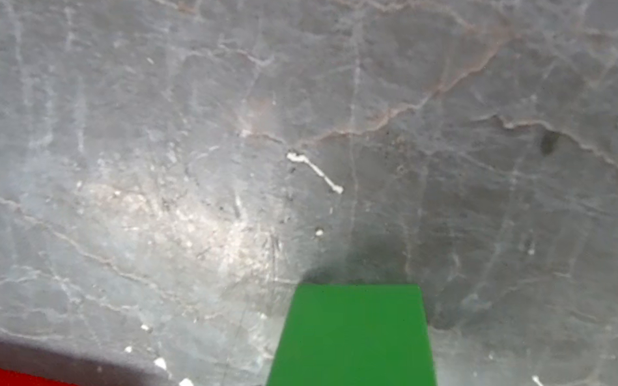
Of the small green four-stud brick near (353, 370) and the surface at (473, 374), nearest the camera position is the small green four-stud brick near (353, 370).
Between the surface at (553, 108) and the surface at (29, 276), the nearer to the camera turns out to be the surface at (553, 108).
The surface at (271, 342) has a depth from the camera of 0.12 m.
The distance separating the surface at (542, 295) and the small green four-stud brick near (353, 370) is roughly 0.05 m.
